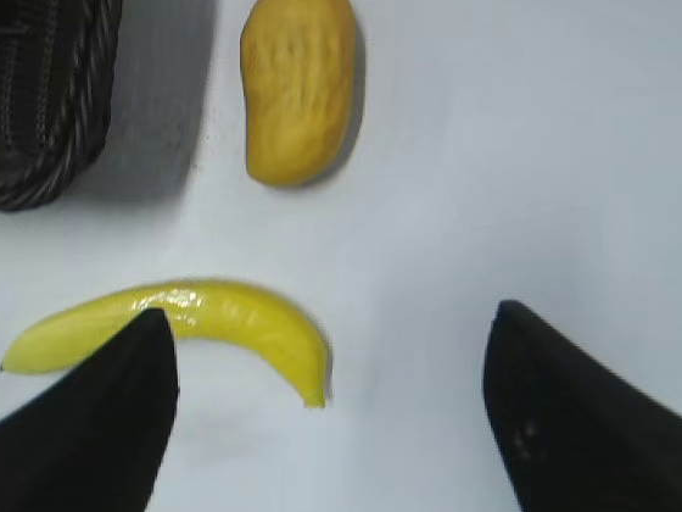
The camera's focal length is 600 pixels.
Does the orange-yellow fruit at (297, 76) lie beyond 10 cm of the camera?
yes
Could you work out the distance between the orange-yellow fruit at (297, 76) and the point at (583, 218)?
18.4 cm
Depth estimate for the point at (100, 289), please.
34.8 cm
